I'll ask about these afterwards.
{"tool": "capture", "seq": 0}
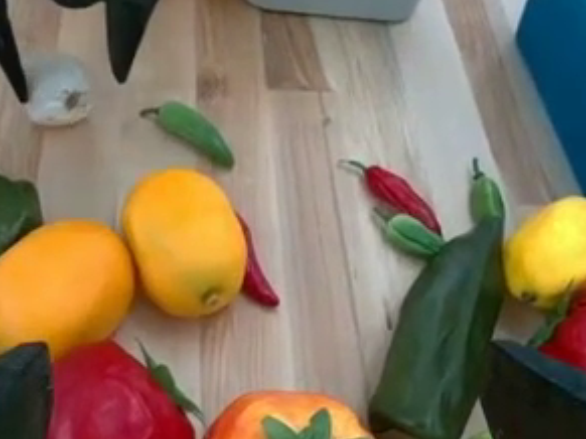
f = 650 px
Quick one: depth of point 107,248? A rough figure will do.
Around 28 centimeters.
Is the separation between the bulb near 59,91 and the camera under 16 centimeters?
No
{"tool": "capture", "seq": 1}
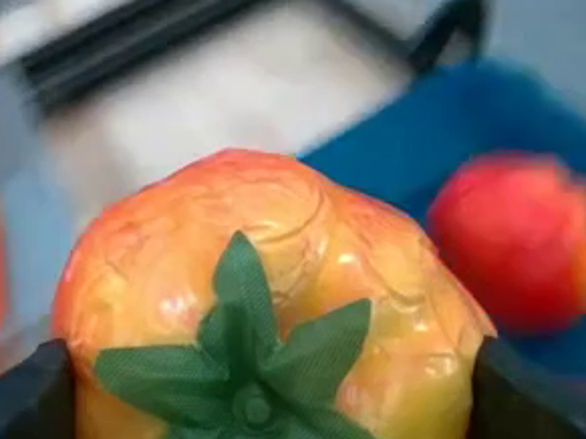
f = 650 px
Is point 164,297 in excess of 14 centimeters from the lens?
No
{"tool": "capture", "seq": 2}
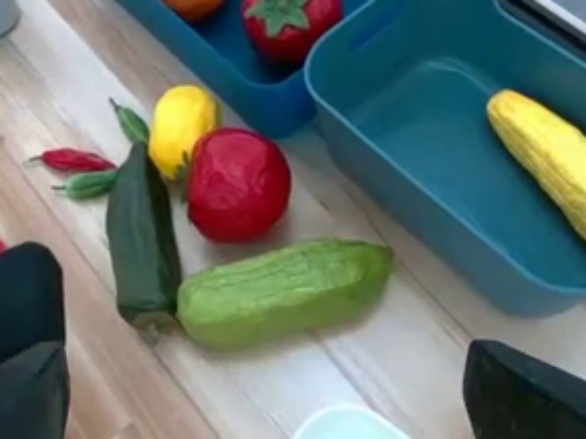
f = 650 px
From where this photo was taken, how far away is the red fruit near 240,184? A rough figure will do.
The red fruit near 240,184 sits about 37 centimeters away.
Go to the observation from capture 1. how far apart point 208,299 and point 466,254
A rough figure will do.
Around 23 centimeters.
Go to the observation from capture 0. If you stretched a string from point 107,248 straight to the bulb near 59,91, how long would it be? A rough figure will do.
Looks like 11 centimeters.
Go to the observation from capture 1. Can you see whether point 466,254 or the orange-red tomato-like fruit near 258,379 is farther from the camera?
Point 466,254 is the more distant one.
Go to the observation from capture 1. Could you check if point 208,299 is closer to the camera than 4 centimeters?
No
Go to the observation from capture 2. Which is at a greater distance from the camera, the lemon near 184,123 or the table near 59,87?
Farther: the table
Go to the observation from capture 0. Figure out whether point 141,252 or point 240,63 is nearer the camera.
Pretty sure it's point 141,252.
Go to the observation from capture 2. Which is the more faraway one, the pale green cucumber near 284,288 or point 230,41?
Point 230,41, by depth.
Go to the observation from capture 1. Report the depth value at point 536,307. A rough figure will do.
Maybe 30 centimeters.
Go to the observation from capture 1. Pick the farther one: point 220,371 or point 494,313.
Point 494,313 sits farther back.
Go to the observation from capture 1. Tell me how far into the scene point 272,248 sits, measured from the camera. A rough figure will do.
About 10 centimeters.
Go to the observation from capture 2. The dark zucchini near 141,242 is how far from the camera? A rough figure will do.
I'd say 39 centimeters.
